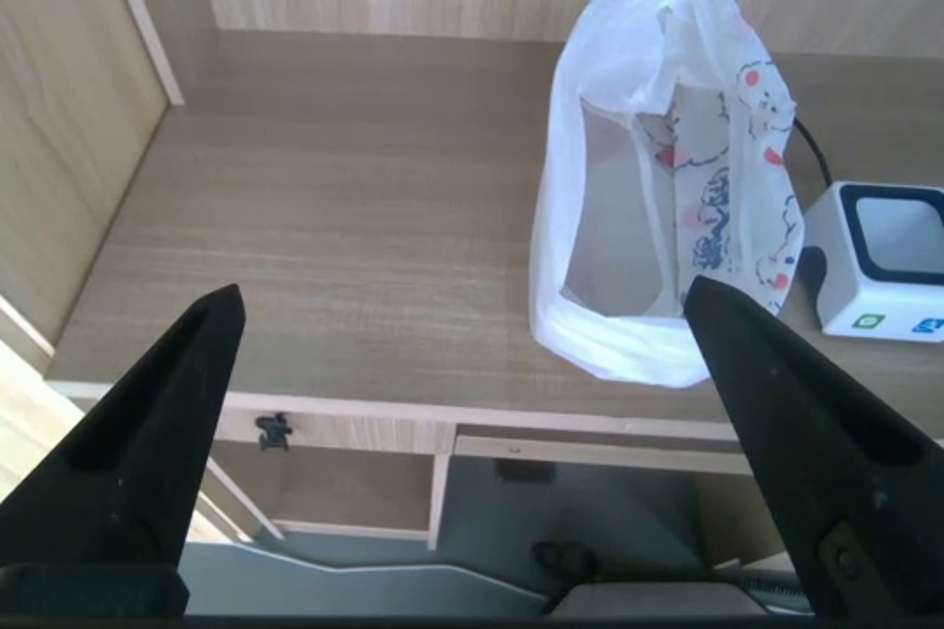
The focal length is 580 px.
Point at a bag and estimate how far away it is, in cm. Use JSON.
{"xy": [666, 203], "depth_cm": 50.3}
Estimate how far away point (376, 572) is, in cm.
99.8
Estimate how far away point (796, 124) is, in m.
0.572
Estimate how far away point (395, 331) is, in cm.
44.5
